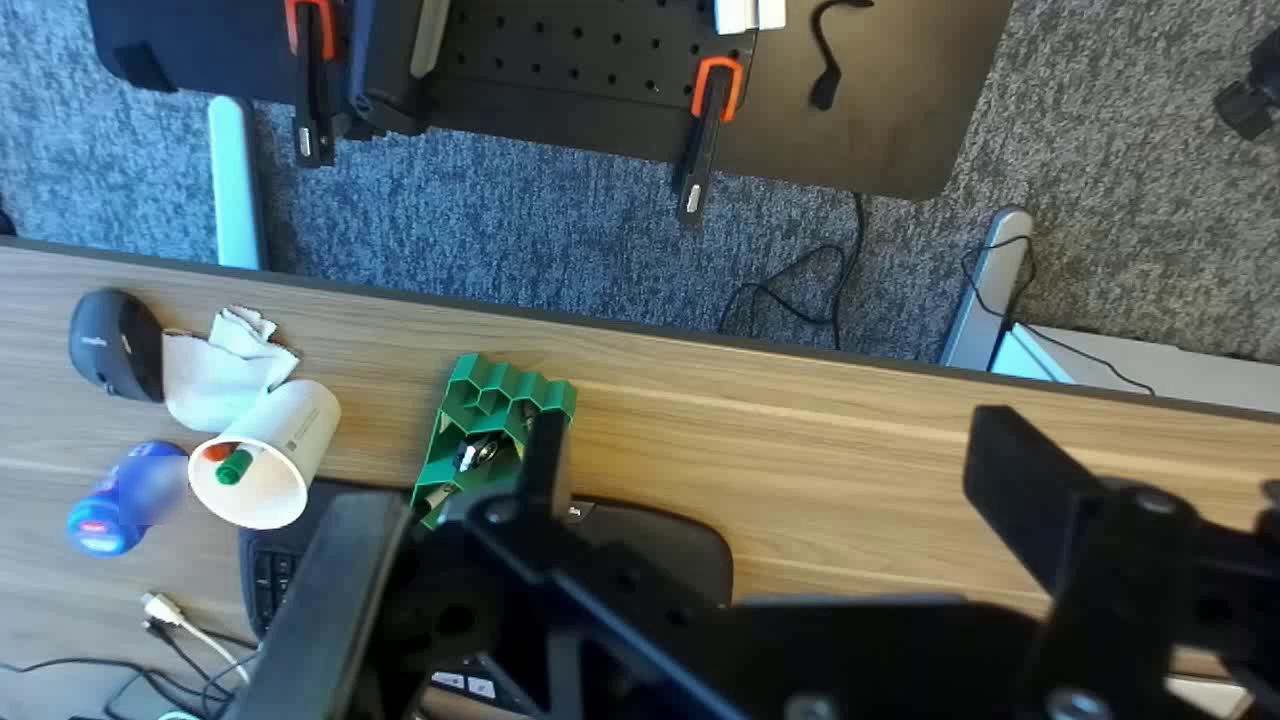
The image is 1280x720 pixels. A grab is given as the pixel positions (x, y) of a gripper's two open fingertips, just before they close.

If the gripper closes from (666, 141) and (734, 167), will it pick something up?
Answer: Yes

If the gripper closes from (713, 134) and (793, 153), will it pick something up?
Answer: No

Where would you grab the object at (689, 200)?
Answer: [[674, 135], [730, 150]]

